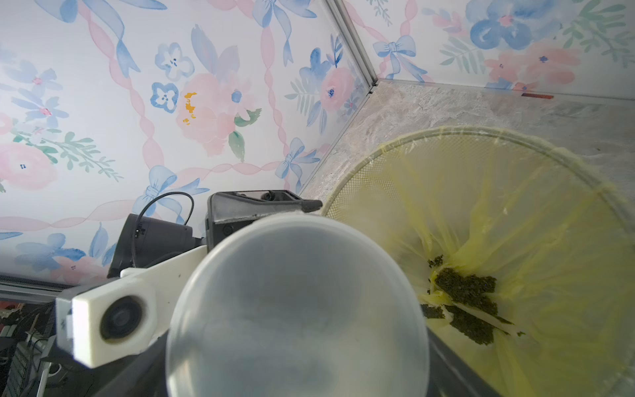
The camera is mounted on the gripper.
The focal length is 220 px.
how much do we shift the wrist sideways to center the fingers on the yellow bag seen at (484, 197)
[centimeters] right 20.1 cm
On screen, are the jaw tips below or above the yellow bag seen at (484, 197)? below
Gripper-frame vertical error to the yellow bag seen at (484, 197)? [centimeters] down 2.3 cm
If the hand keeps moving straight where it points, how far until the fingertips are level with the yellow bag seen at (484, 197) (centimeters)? 16.3 cm
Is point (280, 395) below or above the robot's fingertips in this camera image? below
